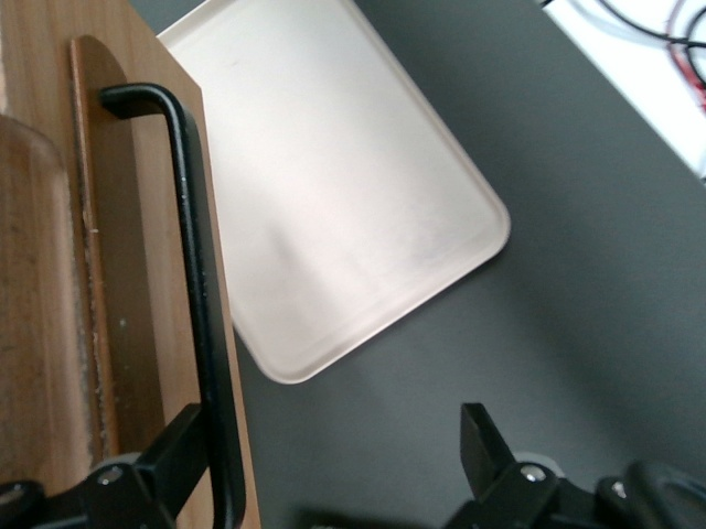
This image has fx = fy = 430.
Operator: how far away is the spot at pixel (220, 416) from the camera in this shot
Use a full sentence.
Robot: In camera coordinates, the spot at pixel (220, 416) has a depth of 13.7 centimeters.
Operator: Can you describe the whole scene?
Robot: A wooden piece with a long black bar handle stands on the left, next to a pale tray lying on a dark grey surface. Black gripper parts reach in from the bottom edge, and some black and red cables lie on a white area in the top right corner.
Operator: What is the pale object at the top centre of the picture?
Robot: It is a shallow, light-coloured tray with rounded corners.
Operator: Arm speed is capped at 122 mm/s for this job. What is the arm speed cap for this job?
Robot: The arm speed cap is 122 mm/s.
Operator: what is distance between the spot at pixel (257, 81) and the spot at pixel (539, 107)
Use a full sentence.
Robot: Between the spot at pixel (257, 81) and the spot at pixel (539, 107), the distance is 28.9 centimeters.
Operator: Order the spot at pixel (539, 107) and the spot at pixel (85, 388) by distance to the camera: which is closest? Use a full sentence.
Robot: For the spot at pixel (539, 107) versus the spot at pixel (85, 388), closer to the camera is the spot at pixel (85, 388).
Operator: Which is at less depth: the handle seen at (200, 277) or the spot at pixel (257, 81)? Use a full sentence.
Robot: Comparing the handle seen at (200, 277) with the spot at pixel (257, 81), the nearer to the camera is the handle seen at (200, 277).
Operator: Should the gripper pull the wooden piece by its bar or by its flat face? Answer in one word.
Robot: Bar
